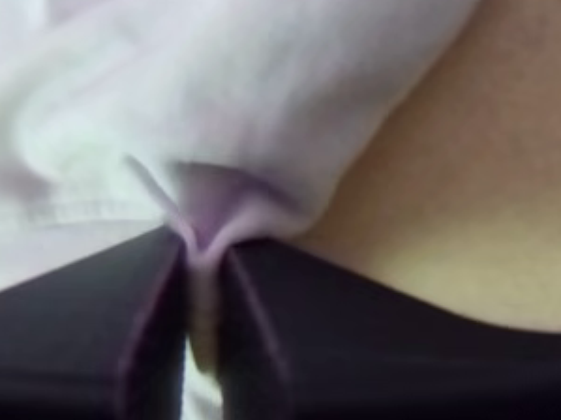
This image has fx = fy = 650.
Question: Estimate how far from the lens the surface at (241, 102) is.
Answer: 9.3 centimeters

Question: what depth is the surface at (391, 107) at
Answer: 10.0 centimeters

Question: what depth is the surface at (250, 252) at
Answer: 8.8 centimeters

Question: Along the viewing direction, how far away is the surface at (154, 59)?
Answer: 9.6 centimeters

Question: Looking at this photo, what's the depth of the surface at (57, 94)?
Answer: 10.6 centimeters

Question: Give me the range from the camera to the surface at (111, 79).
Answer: 10.1 centimeters

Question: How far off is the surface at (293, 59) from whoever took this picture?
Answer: 8.9 centimeters

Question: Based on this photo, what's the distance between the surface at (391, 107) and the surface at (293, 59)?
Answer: 2.0 centimeters

